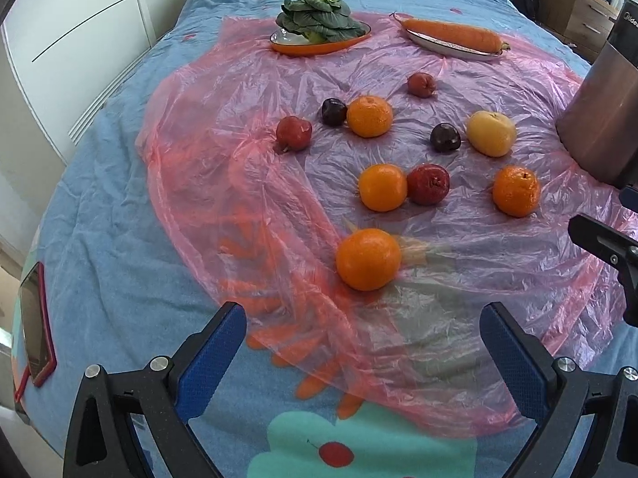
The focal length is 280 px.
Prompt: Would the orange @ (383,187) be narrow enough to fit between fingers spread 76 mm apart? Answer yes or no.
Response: yes

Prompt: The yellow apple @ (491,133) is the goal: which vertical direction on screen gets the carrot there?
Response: down

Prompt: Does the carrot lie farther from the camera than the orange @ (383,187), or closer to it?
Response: farther

